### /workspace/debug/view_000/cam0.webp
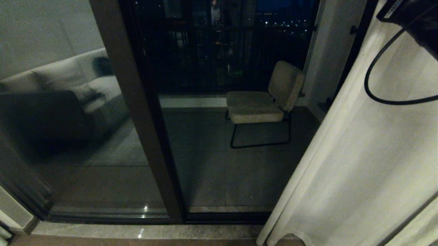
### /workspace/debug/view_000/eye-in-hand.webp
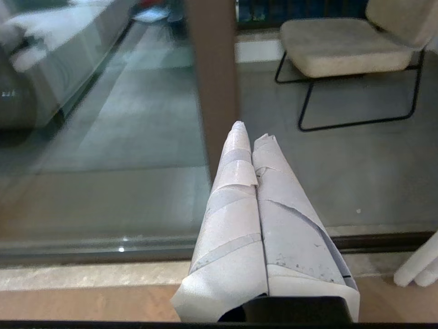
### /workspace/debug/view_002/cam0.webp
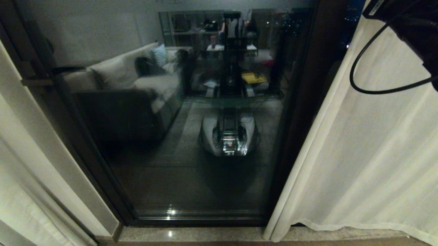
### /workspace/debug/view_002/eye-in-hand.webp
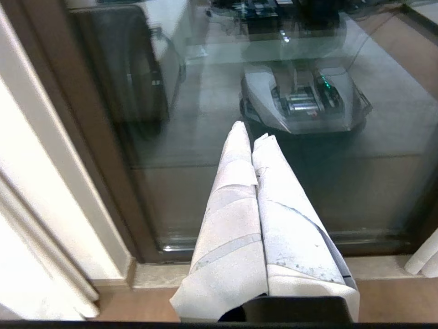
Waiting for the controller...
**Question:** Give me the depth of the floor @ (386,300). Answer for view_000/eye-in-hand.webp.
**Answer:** 91.6 centimetres

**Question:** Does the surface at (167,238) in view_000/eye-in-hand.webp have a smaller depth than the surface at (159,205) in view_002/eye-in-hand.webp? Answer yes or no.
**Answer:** no

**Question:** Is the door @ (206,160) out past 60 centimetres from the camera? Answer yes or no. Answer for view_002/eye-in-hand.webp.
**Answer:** yes

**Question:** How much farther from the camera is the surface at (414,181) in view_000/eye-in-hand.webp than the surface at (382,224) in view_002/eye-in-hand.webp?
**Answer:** 32.1 centimetres

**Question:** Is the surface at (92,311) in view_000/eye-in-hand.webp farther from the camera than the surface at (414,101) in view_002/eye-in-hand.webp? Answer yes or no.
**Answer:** yes

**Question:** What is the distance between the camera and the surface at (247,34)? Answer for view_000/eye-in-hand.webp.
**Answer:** 209.2 centimetres

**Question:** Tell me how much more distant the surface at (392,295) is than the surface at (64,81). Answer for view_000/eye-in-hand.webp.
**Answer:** 28.7 centimetres

